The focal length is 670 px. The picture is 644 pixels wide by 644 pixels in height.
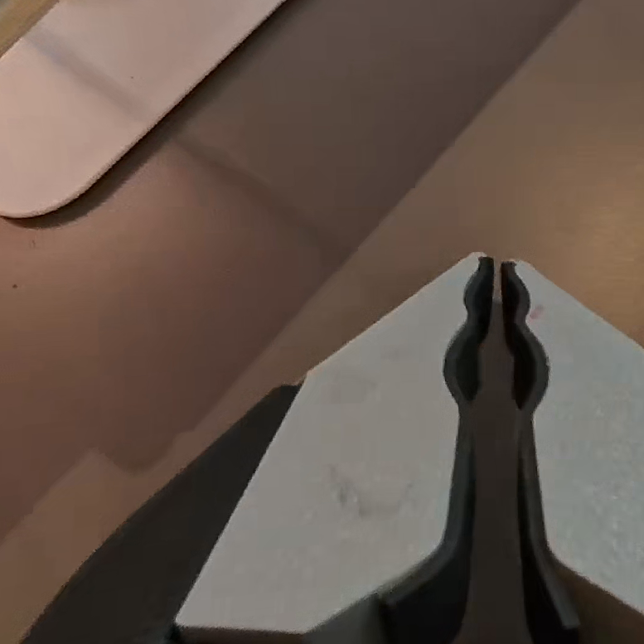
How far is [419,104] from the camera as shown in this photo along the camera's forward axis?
0.614ft

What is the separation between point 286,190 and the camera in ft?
0.651

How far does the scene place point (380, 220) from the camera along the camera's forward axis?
0.182 m

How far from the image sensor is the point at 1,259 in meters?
0.237

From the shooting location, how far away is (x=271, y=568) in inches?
2.92

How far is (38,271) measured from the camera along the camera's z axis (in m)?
0.229

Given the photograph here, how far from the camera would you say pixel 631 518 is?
6.9 cm
